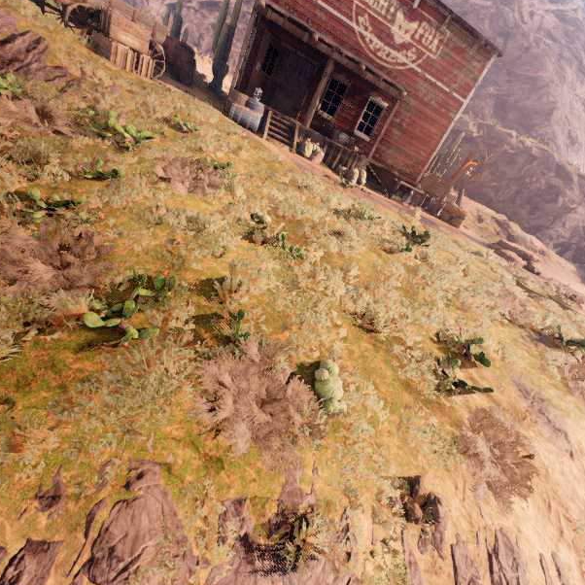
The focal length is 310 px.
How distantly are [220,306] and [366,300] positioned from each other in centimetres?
287

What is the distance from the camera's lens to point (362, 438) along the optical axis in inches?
153

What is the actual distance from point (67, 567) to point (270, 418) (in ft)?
6.41

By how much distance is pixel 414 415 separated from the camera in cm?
434

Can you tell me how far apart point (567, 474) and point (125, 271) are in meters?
7.55

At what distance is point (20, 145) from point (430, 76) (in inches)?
612

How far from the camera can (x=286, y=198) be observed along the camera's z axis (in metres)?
7.92

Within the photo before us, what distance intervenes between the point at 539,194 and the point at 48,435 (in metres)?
34.2

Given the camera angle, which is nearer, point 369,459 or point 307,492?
point 307,492

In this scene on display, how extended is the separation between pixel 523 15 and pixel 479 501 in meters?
60.9

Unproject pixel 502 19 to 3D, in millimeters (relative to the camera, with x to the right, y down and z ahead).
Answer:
(26341, -34088, 39119)

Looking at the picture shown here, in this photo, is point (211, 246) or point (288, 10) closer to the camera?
point (211, 246)

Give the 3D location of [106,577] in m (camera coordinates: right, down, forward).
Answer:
(-1.47, 2.26, 2.45)

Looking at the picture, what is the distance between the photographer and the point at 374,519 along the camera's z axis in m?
3.29

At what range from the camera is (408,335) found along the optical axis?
566 cm

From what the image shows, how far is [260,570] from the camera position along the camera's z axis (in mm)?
2786

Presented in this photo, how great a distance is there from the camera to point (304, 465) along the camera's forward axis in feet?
11.2

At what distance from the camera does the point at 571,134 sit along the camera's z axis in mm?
36380

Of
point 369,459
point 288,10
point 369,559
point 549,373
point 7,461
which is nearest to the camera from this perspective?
point 7,461

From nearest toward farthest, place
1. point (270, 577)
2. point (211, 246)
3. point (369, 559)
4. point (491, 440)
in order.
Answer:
point (270, 577), point (369, 559), point (491, 440), point (211, 246)

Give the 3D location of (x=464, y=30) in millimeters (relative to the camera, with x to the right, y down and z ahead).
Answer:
(7306, -11140, 13321)

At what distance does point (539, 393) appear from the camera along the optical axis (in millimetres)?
6039

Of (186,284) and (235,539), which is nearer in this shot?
(235,539)
